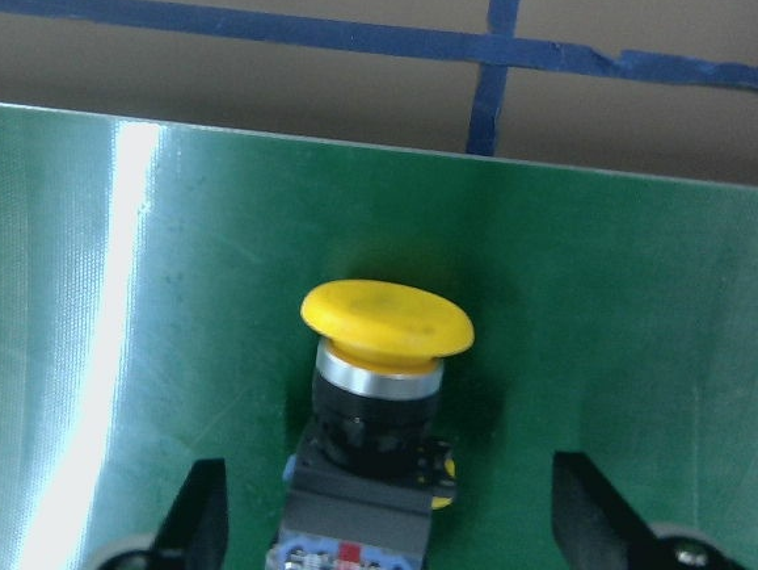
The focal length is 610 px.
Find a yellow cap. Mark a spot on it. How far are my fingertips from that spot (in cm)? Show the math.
Where the fingertips would meet: at (385, 474), depth ≈ 16.0 cm
Yellow cap: at (386, 327), depth ≈ 14.1 cm
Ahead = object depth − fingertip depth = 14.1 − 16.0 = -1.9 cm
Right of the fingertips ≈ -0.1 cm
Down from the fingertips ≈ -4.1 cm
Straight-line distance = √(ahead² + right² + down²) = √((-1.9)² + (-0.1)² + (-4.1)²) = 4.5 cm
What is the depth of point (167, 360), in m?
0.17
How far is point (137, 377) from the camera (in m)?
0.17
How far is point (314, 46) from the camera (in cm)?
21.8
